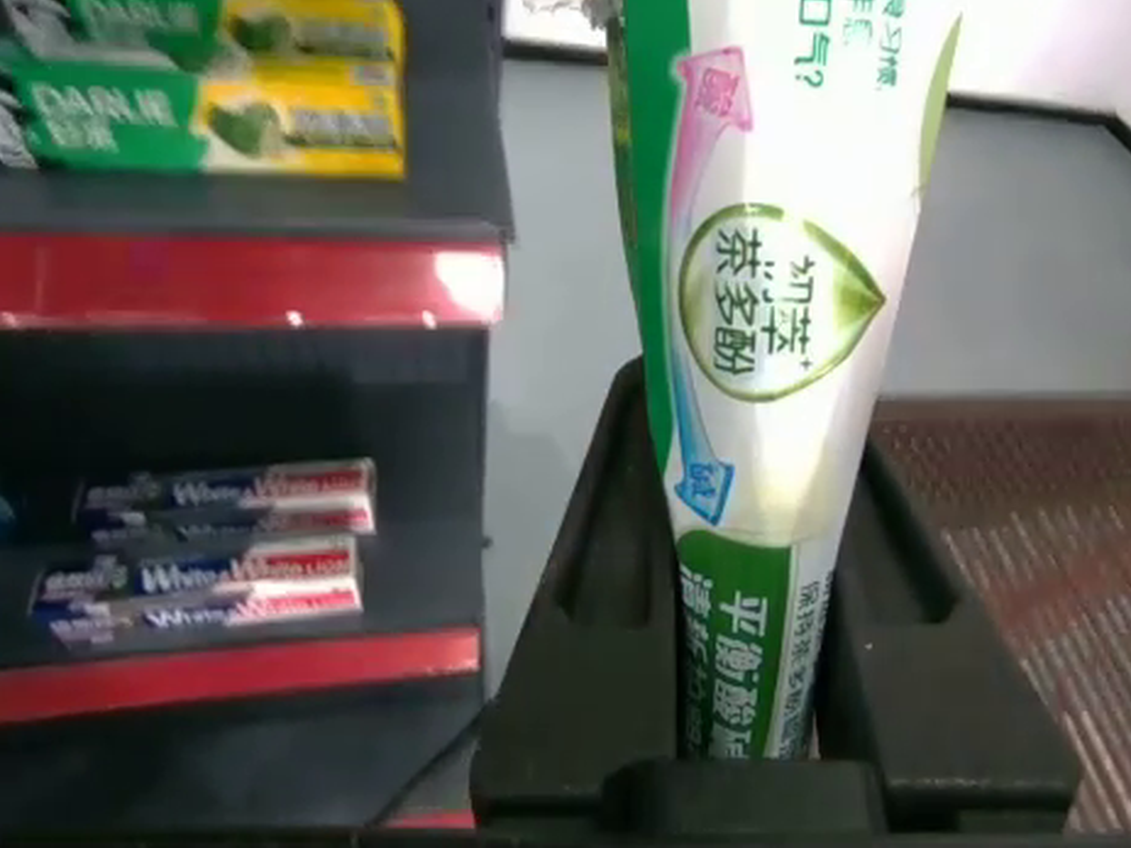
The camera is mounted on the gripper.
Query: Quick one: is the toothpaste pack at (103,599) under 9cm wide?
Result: Yes
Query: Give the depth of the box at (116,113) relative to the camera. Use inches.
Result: Its depth is about 14.5in.
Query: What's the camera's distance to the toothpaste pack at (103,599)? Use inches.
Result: It's roughly 24.1in from the lens.
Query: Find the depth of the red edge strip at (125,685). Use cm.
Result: Close to 64.8cm.
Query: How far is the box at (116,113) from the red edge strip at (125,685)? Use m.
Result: Approximately 0.493m.
